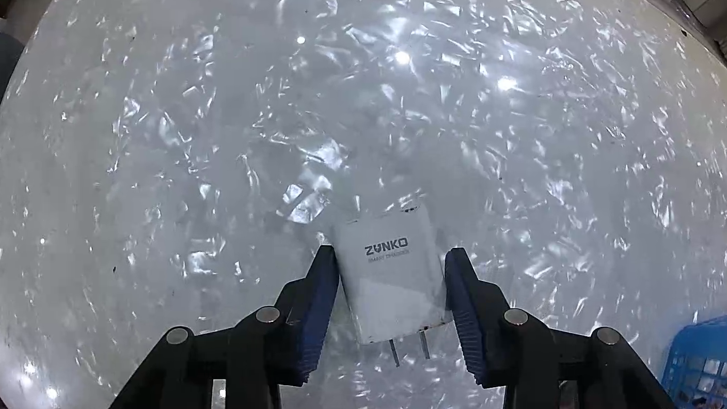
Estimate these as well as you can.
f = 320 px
less depth (the white ZUNKO charger vs the glossy pearl-patterned tabletop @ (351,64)): white ZUNKO charger
the white ZUNKO charger - width (m): 0.032
